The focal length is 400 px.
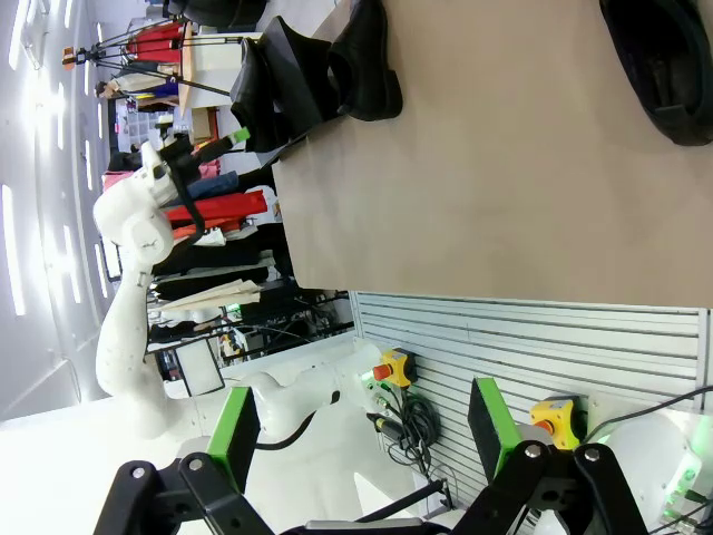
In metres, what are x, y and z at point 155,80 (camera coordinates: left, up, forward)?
(2.191, 2.111, 3.677)

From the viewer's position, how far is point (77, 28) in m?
3.891

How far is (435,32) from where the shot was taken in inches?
19.71

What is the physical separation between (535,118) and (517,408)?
54.5 cm

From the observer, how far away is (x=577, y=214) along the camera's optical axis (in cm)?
39.3

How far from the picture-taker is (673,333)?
0.413 m

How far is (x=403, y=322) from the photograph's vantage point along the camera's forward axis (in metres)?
1.015

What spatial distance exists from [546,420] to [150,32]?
4.277 metres

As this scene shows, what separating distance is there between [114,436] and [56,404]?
118.42 inches

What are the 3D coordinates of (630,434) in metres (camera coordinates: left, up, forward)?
(-0.390, -0.227, 0.453)

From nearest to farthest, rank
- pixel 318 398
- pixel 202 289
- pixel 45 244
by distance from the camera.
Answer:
pixel 318 398 < pixel 202 289 < pixel 45 244

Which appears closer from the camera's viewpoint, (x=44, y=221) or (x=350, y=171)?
(x=350, y=171)

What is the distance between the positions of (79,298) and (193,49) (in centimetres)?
323.5

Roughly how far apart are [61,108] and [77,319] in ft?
8.540

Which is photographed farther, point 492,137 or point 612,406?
point 612,406

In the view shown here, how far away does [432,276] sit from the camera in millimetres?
650

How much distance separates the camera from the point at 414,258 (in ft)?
2.227

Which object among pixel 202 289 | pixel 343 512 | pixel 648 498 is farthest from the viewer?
pixel 202 289

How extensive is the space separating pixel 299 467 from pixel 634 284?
3.852ft

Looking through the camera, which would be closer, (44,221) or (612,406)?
(612,406)

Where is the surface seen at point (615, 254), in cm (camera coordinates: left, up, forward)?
(-26.9, 2.1, 36.2)

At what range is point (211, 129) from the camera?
511.3 cm

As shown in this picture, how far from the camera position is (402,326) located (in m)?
1.026
